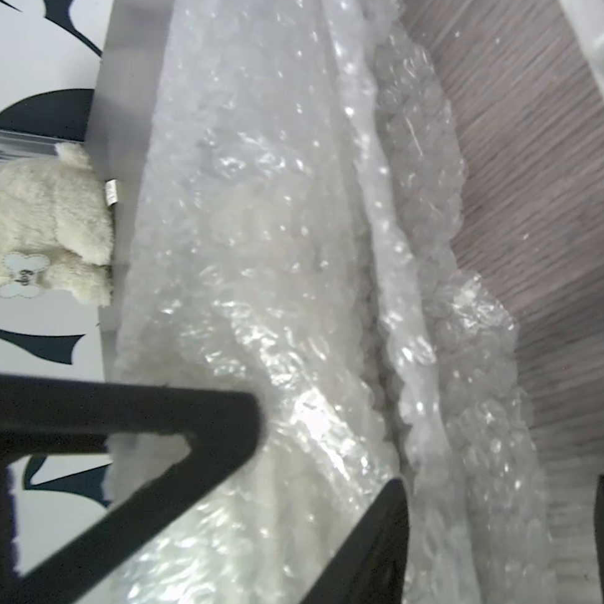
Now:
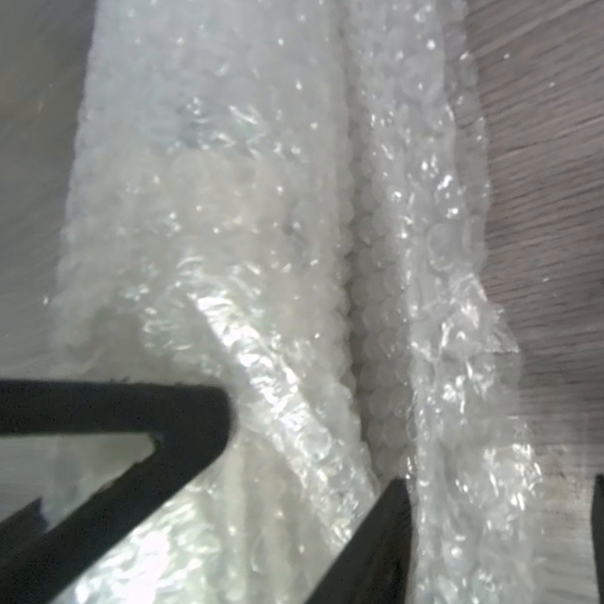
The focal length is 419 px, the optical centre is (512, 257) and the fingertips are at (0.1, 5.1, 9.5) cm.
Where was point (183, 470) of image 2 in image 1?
[214, 470]
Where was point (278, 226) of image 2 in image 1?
[286, 232]
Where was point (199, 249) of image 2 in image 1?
[219, 260]
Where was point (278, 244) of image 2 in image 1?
[287, 247]
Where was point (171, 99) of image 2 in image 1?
[191, 136]
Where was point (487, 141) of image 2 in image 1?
[455, 120]
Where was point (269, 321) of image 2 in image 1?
[284, 320]
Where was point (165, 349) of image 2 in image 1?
[198, 356]
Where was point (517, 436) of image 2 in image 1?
[518, 415]
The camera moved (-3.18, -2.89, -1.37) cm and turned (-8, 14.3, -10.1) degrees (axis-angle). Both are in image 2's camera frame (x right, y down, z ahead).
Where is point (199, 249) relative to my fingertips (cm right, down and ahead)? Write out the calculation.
In image 1: (219, 260)
Lens distortion: small
Without the rotation = (219, 260) rotated by (8, -14.3, 10.1) degrees = (28, 117)
Disparity in x = 28 - 199 = -171 px
Pixels from centre = 28 - 512 = -484 px
Depth = (focal length * move right - pixels from centre * move ahead) / disparity = (419 * (-3.18) - (-484) * (-1.37)) / (-171) = (-1332.42 - 663.08) / (-171) = -1995.5 / (-171) = 11.7 cm
Right of the camera = (x - centre x) * depth / focal length = (199 - 512) * 11.7 / 419 = -8.7 cm
Down from the camera = (y - centre y) * depth / focal length = (249 - 257) * 11.7 / 419 = -0.2 cm
Offset = (right, down, depth) - fingertips = (-8.7, -0.2, 11.7) - (0.1, 5.1, 9.5) = (-8.8, -5.3, 2.2) cm
Between the fingers? no
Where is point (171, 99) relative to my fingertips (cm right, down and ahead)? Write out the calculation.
In image 1: (191, 136)
Lens distortion: small
Without the rotation = (191, 136) rotated by (8, -14.3, 10.1) degrees = (-10, -65)
Disparity in x = -10 - 171 = -181 px
Pixels from centre = -10 - 512 = -522 px
Depth = (focal length * move right - pixels from centre * move ahead) / disparity = (419 * (-3.18) - (-522) * (-1.37)) / (-181) = (-1332.42 - 715.14) / (-181) = -2047.56 / (-181) = 11.3 cm
Right of the camera: about -9.2 cm
Down from the camera: about -4.0 cm
Offset = (right, down, depth) - fingertips = (-9.2, -4.0, 11.3) - (0.1, 5.1, 9.5) = (-9.3, -9.1, 1.8) cm
Between the fingers? no
